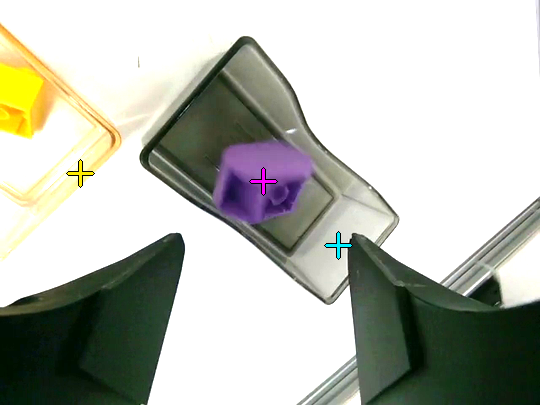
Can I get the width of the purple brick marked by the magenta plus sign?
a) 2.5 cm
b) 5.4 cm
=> b) 5.4 cm
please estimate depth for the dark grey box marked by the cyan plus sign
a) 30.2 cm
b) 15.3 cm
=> a) 30.2 cm
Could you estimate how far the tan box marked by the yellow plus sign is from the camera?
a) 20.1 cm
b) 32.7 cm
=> a) 20.1 cm
